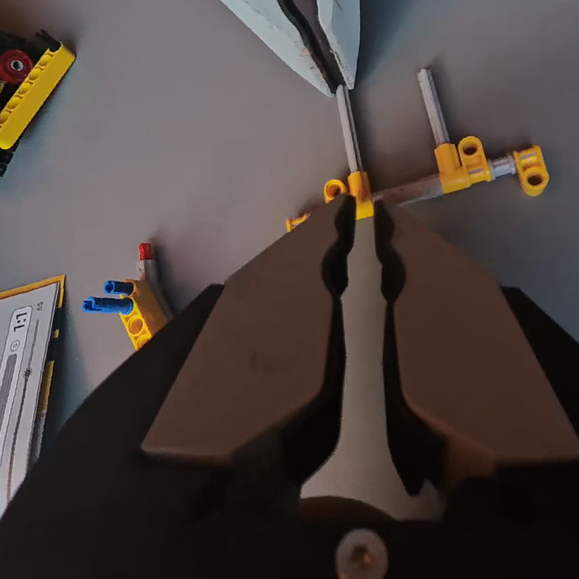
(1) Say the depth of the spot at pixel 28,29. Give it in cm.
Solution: I'd say 24.3 cm.
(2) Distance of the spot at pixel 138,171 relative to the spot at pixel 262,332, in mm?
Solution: 143 mm
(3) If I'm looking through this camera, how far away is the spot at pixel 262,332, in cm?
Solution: Roughly 8.8 cm from the viewpoint.
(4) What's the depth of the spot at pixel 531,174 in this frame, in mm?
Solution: 130 mm from the camera.
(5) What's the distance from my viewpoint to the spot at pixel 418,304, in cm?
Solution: 8.8 cm.
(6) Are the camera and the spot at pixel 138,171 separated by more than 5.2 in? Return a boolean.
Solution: true
